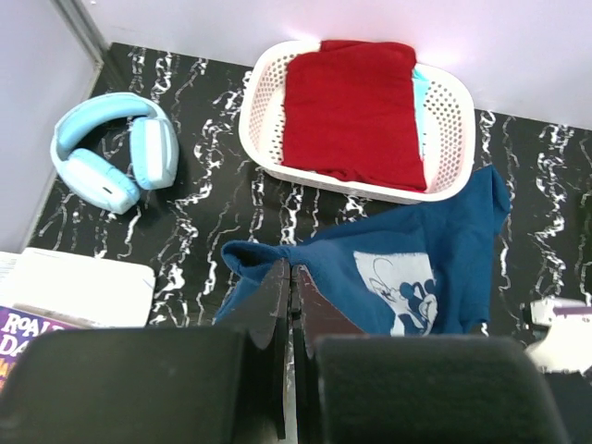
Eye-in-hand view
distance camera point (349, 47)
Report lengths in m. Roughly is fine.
0.57 meters.
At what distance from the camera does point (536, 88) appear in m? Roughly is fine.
0.61 meters.
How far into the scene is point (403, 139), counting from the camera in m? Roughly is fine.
0.59 meters.
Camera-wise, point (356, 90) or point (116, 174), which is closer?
Point (116, 174).
